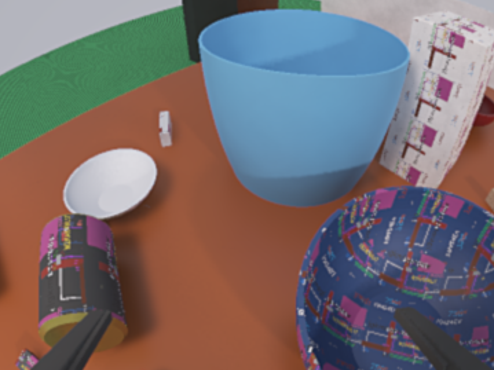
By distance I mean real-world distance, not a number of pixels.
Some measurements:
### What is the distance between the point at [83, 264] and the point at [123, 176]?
About 182 millimeters

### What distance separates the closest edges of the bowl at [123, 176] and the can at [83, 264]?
About 20 millimeters

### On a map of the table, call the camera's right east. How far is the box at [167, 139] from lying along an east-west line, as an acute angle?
About 79 deg

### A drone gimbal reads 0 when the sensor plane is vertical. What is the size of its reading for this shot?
About 44 deg

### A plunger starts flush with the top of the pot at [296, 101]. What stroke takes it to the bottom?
About 165 millimeters

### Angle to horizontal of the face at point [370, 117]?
About 87 deg

